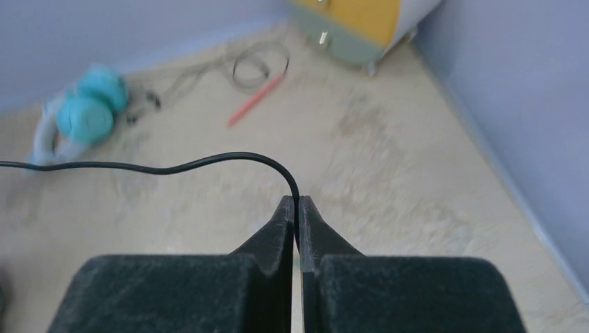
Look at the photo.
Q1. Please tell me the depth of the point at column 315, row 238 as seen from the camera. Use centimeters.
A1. 9.1 centimeters

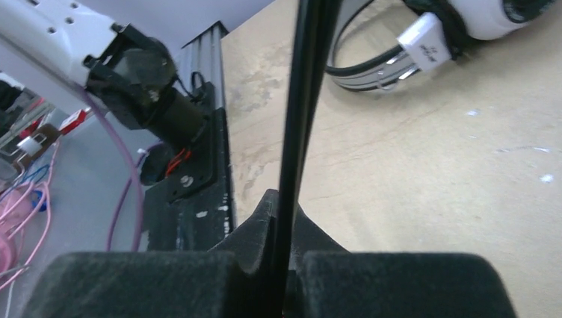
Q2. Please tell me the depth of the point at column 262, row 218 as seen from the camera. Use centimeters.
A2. 10.3 centimeters

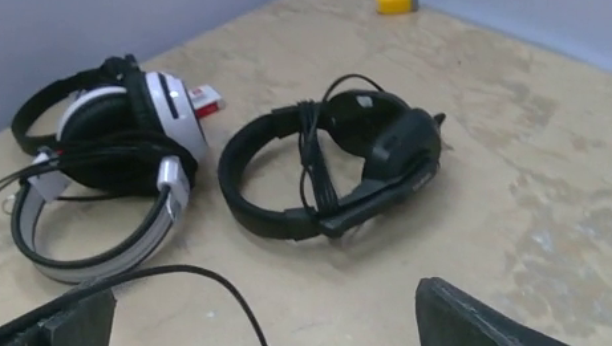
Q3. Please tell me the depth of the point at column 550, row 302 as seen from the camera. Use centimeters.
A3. 41.4 centimeters

